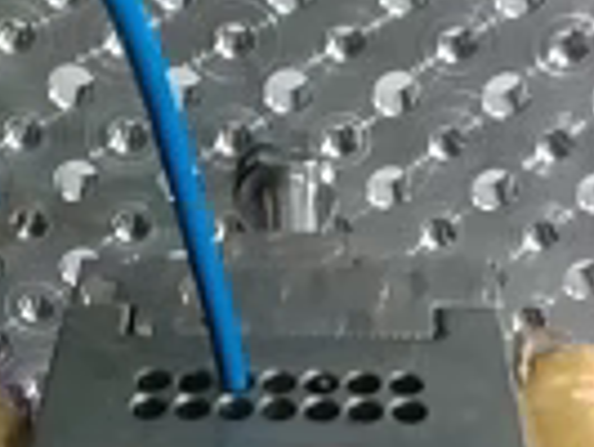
Q1. Find the distance between the surface at x=29, y=270 and the camera. Answer in cm. Round it.
A1. 26 cm.

Q2. Could you estimate how far the surface at x=502, y=64 is from the camera? Answer in cm. Round it.
A2. 24 cm.

Q3. What depth does the camera see the surface at x=96, y=149 at? Answer in cm. Round it.
A3. 25 cm.

Q4. Say the depth of the surface at x=435, y=198. Answer in cm. Round it.
A4. 26 cm.

Q5. What's the depth to the surface at x=6, y=118? Answer in cm. Round it.
A5. 25 cm.

Q6. Guess how far the surface at x=444, y=221 is from the lens. Answer in cm. Round it.
A6. 26 cm.

Q7. What's the spatial distance between the surface at x=96, y=149 and the surface at x=435, y=198? Answer in cm. Round it.
A7. 7 cm.

Q8. At what distance from the camera does the surface at x=261, y=122 appear? Answer in cm. Round it.
A8. 25 cm.

